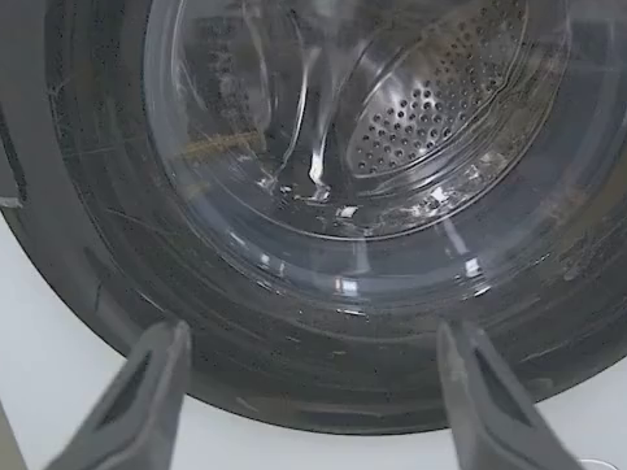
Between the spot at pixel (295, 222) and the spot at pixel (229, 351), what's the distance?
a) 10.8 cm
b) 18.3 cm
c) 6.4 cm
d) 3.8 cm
a
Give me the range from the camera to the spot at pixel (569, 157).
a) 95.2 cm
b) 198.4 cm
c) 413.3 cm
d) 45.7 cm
d
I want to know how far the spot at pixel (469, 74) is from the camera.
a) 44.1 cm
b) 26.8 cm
a
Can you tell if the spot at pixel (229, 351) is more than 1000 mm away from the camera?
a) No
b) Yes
a
